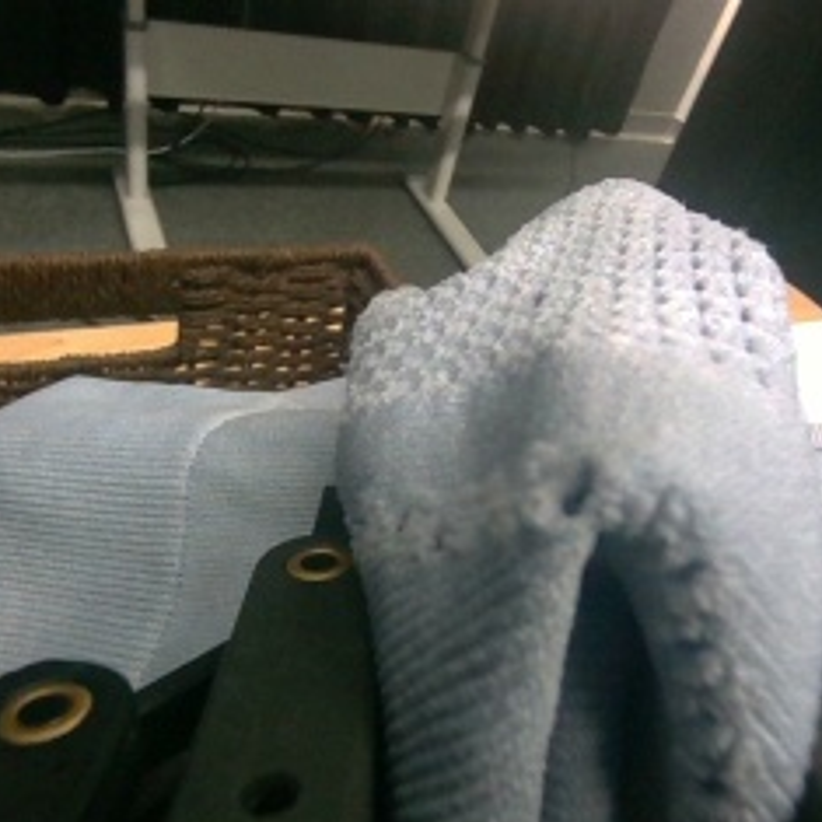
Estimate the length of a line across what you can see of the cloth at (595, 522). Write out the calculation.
Real span ≈ 4.2 cm
Opposite edges: (359, 559), (818, 489)
Span in pixels = √((818 - 359)² + (559 - 489)²) = 464 px
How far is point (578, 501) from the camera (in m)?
0.060
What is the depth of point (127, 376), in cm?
33.8
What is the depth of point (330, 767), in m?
0.057
